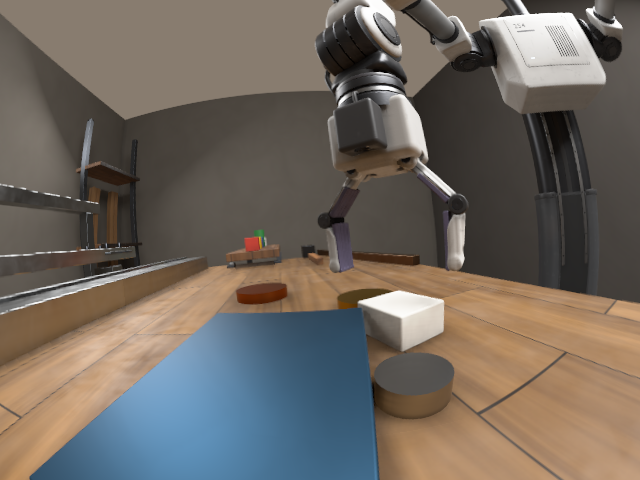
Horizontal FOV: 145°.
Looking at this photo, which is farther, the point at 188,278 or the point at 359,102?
the point at 188,278

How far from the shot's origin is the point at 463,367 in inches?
5.10

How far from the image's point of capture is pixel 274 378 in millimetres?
123

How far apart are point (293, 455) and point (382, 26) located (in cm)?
29.0

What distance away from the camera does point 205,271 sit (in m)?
0.854

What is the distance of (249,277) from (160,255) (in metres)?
2.409

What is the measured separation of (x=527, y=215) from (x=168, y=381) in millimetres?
2263

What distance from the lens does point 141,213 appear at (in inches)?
93.89

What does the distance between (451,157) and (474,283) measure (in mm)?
2606

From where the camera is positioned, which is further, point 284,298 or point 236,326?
point 284,298

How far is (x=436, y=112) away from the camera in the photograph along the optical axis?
2487 millimetres

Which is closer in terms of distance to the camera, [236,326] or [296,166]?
[236,326]

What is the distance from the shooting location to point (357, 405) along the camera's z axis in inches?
3.78

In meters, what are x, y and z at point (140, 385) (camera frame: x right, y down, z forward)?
(-0.108, 0.087, 0.107)

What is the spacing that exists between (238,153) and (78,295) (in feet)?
8.538

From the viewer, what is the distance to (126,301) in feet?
1.180

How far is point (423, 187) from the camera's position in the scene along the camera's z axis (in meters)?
2.905

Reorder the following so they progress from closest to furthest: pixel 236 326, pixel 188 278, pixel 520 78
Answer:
pixel 236 326
pixel 520 78
pixel 188 278

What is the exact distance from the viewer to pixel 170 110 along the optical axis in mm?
2410

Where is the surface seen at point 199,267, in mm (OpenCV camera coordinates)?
(-430, 98, 829)

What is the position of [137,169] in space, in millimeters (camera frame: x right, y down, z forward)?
(-2155, -833, 2363)

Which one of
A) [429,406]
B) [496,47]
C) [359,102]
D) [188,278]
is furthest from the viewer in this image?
[188,278]

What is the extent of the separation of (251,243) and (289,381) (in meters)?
0.836
